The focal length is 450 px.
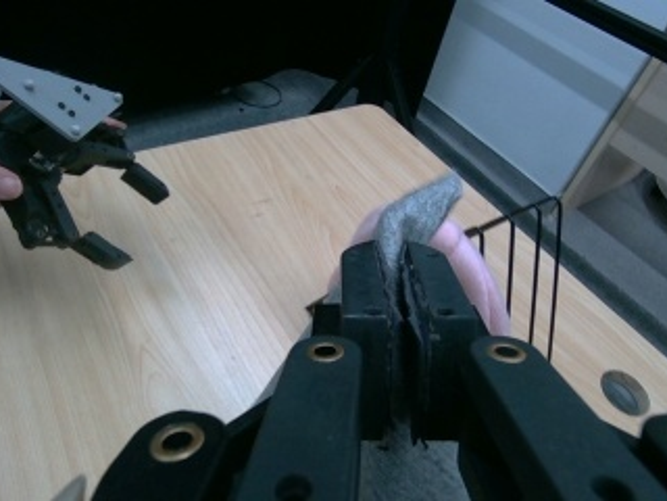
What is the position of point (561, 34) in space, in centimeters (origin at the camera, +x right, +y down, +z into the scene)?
(69.0, -65.2, 133.1)

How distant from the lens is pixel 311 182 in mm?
597

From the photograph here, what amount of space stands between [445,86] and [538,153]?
1.595 ft

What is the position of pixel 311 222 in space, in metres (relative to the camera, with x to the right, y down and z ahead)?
(-0.025, -0.034, 0.546)

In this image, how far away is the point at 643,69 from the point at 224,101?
4.572 feet

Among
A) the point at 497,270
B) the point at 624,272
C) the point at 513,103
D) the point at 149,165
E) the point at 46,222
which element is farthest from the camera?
the point at 513,103

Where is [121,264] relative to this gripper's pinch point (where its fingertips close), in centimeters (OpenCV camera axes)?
(-17.8, 0.4, 24.7)

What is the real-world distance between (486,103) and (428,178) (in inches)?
46.45

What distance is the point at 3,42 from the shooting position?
4.013 feet

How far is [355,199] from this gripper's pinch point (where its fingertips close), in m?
0.479

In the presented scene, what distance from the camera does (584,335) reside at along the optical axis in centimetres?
48.6

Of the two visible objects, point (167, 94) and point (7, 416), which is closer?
point (7, 416)

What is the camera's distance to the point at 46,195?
1.090ft

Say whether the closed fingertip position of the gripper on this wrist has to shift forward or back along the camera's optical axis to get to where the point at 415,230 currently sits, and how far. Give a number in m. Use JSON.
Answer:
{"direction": "forward", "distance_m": 0.018}

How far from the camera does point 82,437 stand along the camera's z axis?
0.354 m

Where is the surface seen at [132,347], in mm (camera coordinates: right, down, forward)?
(-178, 86, 409)

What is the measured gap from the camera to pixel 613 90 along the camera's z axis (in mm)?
1260

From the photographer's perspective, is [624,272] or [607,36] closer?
[607,36]

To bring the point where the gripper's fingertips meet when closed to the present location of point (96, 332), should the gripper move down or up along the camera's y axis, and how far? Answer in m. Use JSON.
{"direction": "down", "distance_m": 0.067}

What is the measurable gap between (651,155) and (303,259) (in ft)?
4.095

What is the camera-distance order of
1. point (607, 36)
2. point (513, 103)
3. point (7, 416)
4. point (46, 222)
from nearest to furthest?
point (46, 222), point (7, 416), point (607, 36), point (513, 103)

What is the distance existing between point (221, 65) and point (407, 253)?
1.720m

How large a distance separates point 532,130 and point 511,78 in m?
0.193

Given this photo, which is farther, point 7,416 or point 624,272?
point 624,272

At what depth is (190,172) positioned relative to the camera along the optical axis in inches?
22.79

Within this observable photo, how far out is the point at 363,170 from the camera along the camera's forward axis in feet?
2.071

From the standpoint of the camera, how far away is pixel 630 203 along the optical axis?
1.683 metres
